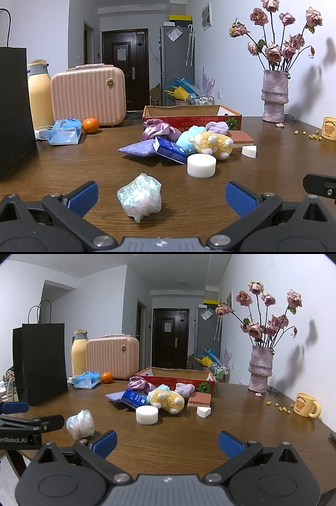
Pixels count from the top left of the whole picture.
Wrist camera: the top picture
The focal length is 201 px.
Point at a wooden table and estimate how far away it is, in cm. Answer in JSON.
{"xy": [70, 165], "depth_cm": 44.9}
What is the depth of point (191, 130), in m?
0.525
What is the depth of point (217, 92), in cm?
222.9
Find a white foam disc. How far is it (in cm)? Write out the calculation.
Location: (201, 165)
Opposite edges: (187, 166), (215, 166)
Span in pixels = 215 - 187 = 28 px
Physical span: about 5.8 cm
Distance = focal length * physical span / span in pixels = 201 * 5.8 / 28 = 41.6 cm
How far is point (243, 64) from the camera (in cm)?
153.7
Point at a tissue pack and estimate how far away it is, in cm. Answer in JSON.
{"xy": [66, 132], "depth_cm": 58.0}
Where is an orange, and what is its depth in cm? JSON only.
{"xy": [90, 125], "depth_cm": 69.4}
